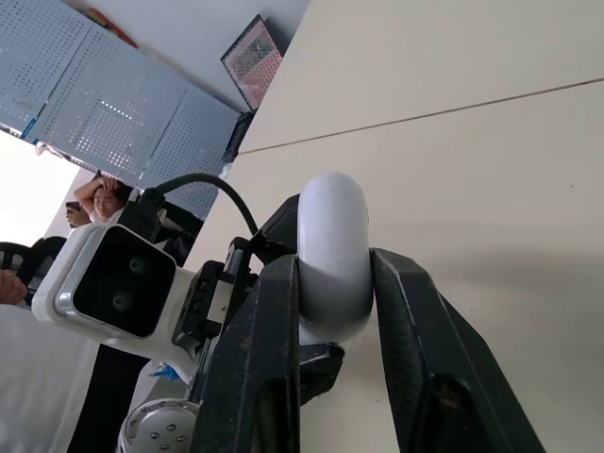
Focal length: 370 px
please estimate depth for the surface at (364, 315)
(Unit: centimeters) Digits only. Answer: 9.3
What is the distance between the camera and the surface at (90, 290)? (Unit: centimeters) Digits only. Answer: 15.3
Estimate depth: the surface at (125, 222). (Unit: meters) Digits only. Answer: 0.183
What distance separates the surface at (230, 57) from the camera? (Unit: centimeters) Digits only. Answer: 113.9
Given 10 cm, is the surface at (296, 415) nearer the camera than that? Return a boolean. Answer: true
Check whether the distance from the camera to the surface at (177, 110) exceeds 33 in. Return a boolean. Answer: true
